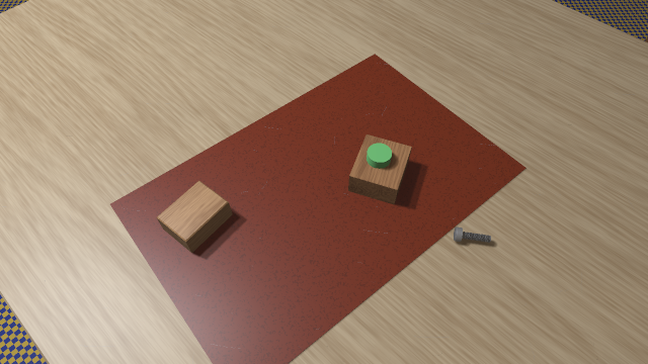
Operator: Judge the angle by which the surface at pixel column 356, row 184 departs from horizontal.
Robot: Approx. 90°.
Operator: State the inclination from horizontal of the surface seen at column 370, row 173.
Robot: Approx. 1°.
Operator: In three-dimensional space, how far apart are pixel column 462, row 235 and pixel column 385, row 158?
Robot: Approx. 11.5 cm.
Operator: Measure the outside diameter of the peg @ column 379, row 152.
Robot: Approx. 2.7 cm.
